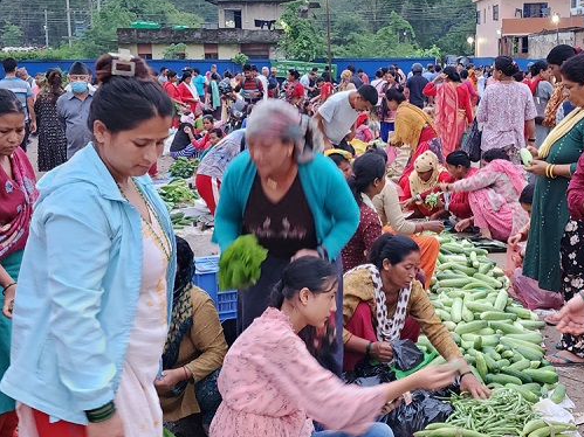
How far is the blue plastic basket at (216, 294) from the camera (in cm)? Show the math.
Edges: (197, 255), (233, 319)
True size ≈ 43.7 cm
Apparent size = sqrt((233 - 197)^2 + (319 - 255)^2) = 73 px
Focal length ≈ 750 px
Distance = focal length * true size / apparent size = 750 * 43.7 / 73 = 449.0 cm
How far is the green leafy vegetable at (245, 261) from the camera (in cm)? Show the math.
Edges: (242, 234), (242, 288)
True size ≈ 24.5 cm
Apparent size = 288 - 234 = 54 px
Distance = focal length * true size / apparent size = 750 * 24.5 / 54 = 340.3 cm
